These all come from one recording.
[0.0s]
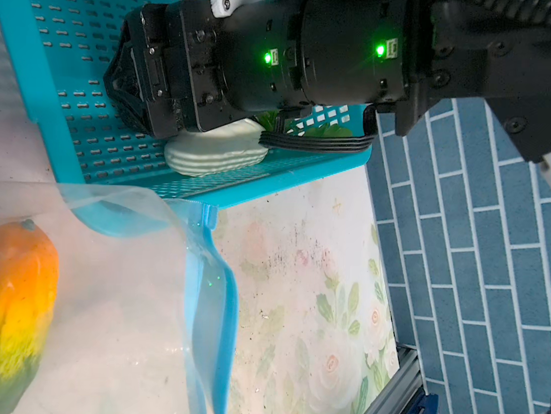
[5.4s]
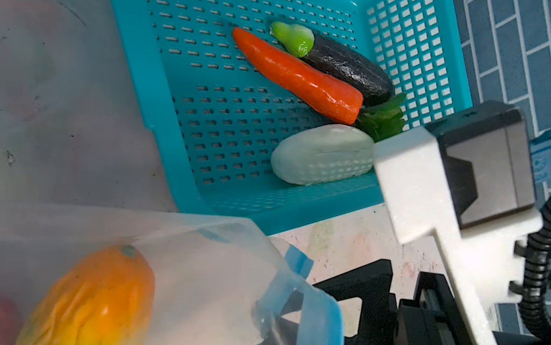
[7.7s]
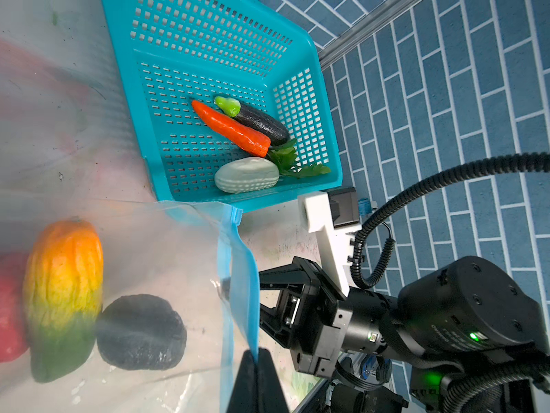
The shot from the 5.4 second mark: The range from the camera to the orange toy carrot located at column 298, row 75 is 14 inches.
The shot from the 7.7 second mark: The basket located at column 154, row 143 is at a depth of 8 inches.
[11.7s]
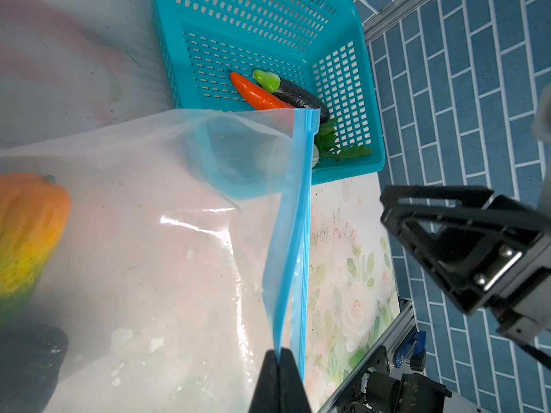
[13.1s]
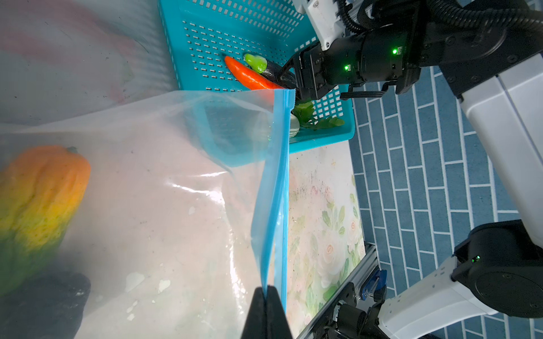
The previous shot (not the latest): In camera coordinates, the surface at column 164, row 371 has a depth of 9 inches.
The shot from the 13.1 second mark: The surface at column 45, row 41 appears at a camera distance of 8 inches.
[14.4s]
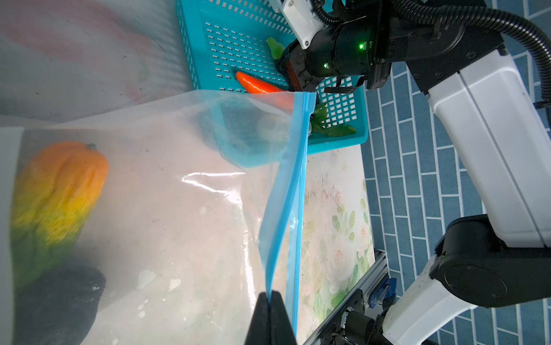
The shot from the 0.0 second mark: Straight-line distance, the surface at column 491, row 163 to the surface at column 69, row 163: 25 inches.
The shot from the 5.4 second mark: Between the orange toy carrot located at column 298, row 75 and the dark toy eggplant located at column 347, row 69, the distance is 2 inches.
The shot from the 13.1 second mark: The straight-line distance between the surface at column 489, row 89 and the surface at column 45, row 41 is 17 inches.
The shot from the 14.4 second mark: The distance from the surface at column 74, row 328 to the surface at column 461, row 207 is 32 inches.
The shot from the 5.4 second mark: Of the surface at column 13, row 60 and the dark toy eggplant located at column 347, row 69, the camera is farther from the dark toy eggplant located at column 347, row 69.
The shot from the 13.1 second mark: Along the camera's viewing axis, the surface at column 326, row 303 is 19 inches out.
